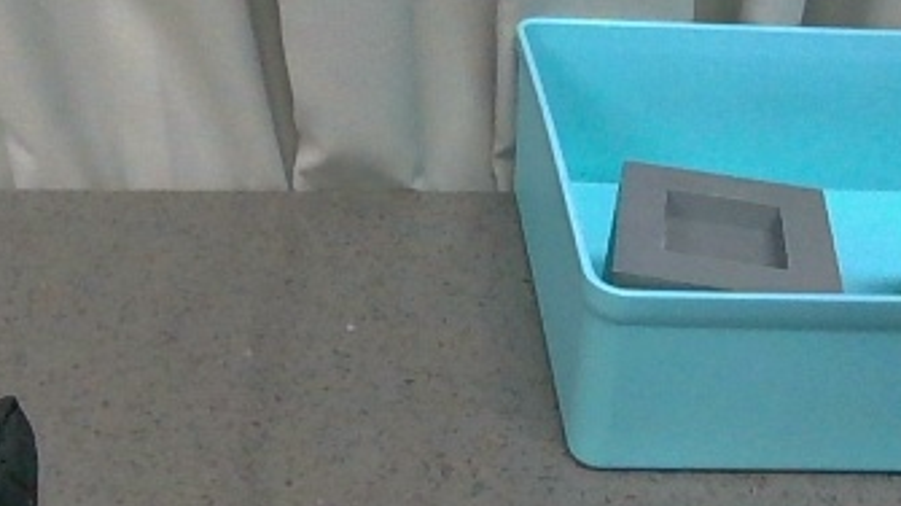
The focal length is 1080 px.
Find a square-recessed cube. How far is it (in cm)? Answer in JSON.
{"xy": [689, 230], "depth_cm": 47.5}
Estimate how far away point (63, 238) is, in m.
0.59
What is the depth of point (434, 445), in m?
0.46
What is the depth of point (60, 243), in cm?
58.1
